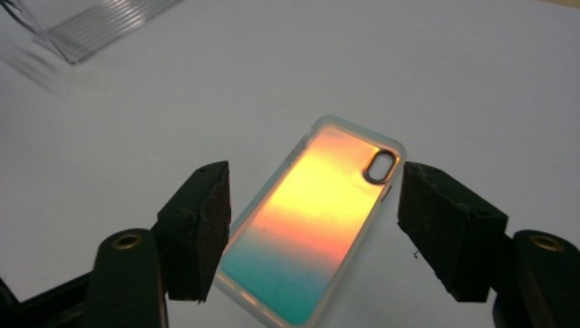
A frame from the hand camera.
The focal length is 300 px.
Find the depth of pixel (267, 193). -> The distance from the camera to pixel (267, 193) is 214 millimeters.
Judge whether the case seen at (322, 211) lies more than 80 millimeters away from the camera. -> Yes.
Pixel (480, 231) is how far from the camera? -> Pixel (480, 231) sits 64 millimeters from the camera.
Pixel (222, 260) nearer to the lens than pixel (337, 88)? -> Yes.
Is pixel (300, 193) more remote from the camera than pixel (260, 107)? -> No.
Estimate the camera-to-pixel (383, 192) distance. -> Pixel (383, 192) lies at roughly 208 millimeters from the camera.
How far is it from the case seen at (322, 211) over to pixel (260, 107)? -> In the real scene, the case seen at (322, 211) and pixel (260, 107) are separated by 112 millimeters, point to point.
